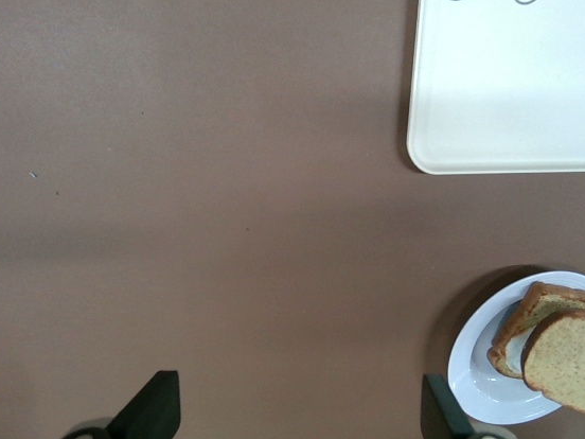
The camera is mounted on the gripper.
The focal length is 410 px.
Dragging the plate at pixel <495, 398> to the left in the image: away from the centre or toward the centre?
A) away from the centre
B) toward the centre
Answer: B) toward the centre
Swinging the camera right or left: which one points it more away from the plate at pixel <495, 398>?
A) left
B) right
Answer: A) left
